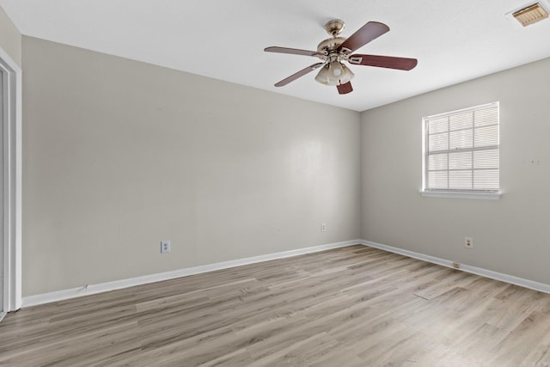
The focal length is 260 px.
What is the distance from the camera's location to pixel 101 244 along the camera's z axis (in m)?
2.56

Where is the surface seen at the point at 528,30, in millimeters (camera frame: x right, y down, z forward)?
(2090, -1263, 2143)

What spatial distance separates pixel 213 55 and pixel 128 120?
1109mm

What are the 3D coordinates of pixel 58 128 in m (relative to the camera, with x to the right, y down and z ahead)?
(-1.99, -0.51, 2.38)

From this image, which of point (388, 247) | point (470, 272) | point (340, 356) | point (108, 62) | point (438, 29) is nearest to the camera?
point (340, 356)

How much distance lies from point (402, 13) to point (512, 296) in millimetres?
2750

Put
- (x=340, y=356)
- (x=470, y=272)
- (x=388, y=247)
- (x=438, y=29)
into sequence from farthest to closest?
(x=388, y=247)
(x=470, y=272)
(x=438, y=29)
(x=340, y=356)

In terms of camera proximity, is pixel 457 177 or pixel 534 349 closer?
pixel 534 349

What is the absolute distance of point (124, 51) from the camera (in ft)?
8.43

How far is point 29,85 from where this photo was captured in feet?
7.49

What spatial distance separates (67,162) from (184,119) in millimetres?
1190

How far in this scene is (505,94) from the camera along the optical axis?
2.90 metres

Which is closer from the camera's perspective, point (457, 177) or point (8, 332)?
point (8, 332)

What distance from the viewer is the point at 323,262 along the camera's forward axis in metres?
3.51

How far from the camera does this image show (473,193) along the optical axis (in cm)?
316

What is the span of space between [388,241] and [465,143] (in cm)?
177

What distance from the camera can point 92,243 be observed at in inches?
99.3

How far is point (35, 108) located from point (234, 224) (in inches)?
88.4

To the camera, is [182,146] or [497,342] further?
[182,146]

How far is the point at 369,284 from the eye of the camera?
9.04 ft

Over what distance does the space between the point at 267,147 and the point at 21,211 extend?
2.59m

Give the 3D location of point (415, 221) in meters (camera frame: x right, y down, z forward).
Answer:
(2.05, 0.55, 3.79)

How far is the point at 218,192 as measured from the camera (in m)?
3.22
